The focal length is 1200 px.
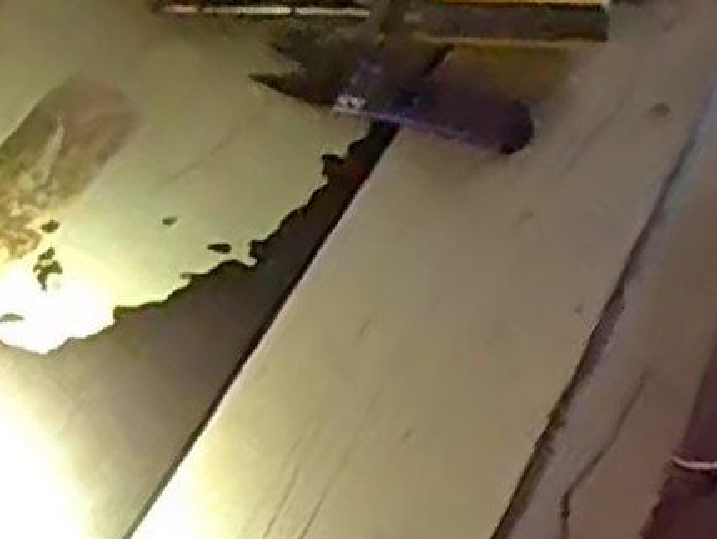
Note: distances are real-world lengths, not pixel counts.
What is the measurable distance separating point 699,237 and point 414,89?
0.113m

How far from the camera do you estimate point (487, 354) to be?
0.367 m

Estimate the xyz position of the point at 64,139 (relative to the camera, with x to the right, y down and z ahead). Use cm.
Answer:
(-10.2, -4.5, 42.1)

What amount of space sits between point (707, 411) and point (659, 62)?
0.926 m

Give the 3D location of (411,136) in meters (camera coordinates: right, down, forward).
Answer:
(0.018, -0.046, 0.410)

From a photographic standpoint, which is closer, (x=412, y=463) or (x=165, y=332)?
(x=412, y=463)

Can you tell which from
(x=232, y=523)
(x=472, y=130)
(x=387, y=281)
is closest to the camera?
(x=232, y=523)

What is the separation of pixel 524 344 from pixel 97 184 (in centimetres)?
15.5

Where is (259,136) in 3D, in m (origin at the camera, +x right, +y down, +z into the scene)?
(-0.035, -0.047, 0.429)

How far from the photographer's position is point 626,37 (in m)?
0.433

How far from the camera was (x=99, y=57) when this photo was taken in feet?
1.479

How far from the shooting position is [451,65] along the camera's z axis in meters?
0.428

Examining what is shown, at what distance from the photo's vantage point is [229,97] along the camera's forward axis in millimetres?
441

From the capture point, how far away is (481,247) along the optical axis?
387mm

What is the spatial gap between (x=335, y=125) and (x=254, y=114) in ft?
0.104

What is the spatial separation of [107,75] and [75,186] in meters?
0.055

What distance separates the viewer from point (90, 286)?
39.1 cm

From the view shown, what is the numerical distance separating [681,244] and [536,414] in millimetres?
90

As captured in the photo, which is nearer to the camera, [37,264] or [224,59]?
[37,264]

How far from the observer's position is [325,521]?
0.336m

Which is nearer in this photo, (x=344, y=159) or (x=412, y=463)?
(x=412, y=463)

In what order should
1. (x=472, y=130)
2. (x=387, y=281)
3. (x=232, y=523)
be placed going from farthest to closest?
1. (x=472, y=130)
2. (x=387, y=281)
3. (x=232, y=523)

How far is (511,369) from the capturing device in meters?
0.366
